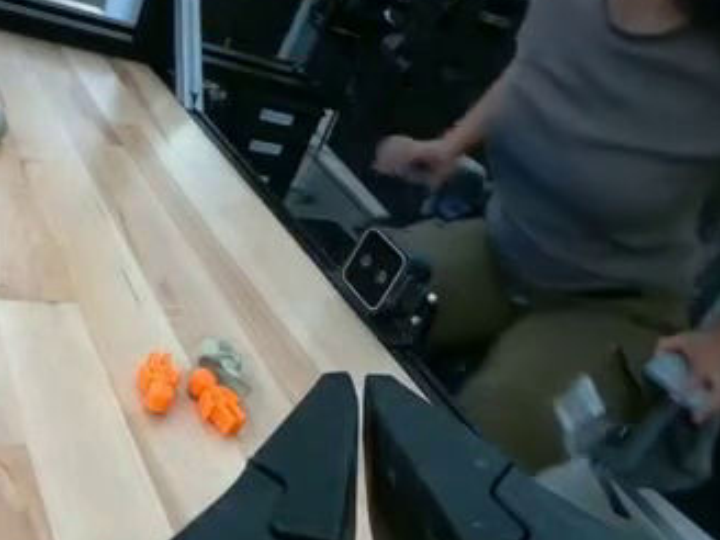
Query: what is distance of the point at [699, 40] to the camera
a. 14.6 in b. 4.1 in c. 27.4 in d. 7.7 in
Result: c. 27.4 in
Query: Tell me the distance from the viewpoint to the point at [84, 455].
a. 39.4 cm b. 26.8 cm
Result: b. 26.8 cm
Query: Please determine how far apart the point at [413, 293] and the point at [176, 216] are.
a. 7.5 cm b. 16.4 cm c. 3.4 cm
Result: b. 16.4 cm
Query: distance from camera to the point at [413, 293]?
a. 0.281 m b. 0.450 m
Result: b. 0.450 m
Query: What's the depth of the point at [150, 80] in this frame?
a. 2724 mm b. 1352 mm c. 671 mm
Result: c. 671 mm
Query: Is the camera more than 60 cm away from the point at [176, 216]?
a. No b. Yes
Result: a. No
